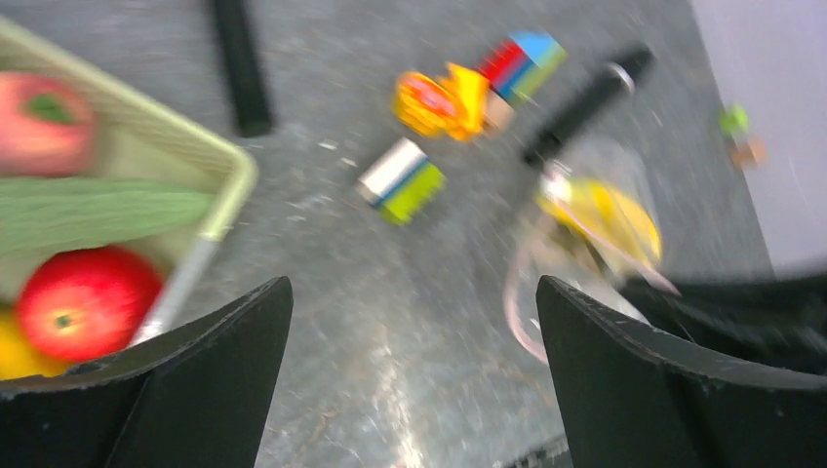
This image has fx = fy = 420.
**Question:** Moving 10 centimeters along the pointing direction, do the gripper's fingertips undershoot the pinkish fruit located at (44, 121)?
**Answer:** Yes.

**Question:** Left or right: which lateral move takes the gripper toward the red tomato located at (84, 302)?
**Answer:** Left.

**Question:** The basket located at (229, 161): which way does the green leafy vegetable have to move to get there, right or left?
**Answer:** Right.

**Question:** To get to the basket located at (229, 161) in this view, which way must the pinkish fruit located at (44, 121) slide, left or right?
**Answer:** Right.

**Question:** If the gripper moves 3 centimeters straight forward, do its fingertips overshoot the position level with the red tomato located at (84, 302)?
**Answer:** No.

